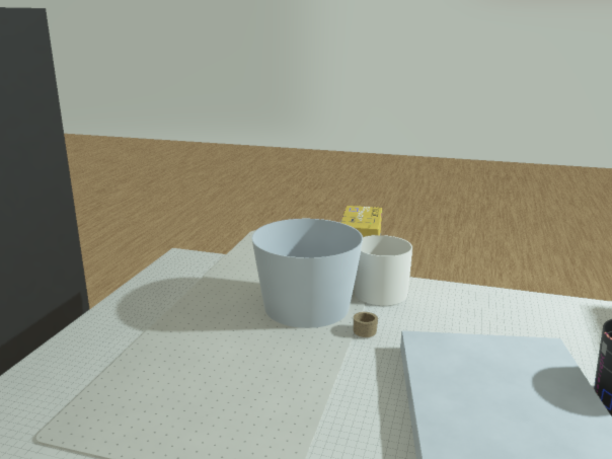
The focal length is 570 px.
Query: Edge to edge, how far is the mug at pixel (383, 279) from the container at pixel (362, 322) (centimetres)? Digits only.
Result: 6.3
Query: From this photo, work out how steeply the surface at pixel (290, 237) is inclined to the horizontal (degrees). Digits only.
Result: 82
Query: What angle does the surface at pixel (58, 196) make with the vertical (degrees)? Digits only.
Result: 0
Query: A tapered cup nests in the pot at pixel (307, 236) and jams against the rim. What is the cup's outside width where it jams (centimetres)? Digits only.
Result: 15.0
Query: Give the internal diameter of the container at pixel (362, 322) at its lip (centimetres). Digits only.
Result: 2.4
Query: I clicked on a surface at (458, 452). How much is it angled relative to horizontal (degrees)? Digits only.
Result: 0
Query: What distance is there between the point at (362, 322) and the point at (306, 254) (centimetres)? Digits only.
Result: 16.9
